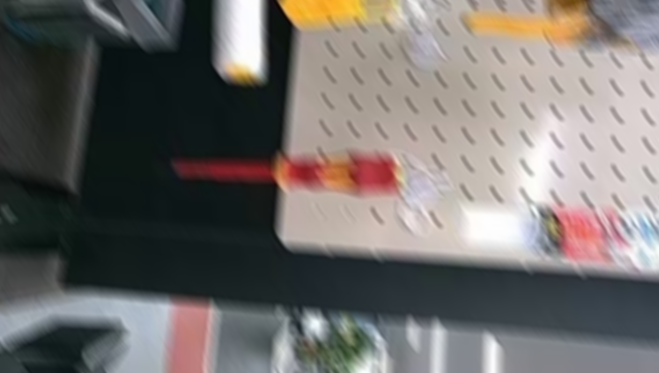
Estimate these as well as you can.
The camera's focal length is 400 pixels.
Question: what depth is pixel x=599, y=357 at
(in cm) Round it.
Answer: 225 cm

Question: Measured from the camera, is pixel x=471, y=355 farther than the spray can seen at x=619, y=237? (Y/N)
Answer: Y

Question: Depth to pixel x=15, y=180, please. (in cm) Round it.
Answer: 39 cm

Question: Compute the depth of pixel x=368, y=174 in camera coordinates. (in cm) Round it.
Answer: 31 cm

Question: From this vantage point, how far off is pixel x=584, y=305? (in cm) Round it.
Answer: 41 cm

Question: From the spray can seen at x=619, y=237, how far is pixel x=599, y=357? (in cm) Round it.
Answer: 249 cm

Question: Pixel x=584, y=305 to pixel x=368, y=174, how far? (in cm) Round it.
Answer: 28 cm

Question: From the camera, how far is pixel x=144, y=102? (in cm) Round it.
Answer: 47 cm

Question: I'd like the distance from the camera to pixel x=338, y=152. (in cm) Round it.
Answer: 42 cm

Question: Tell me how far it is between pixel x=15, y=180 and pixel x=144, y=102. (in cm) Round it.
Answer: 16 cm

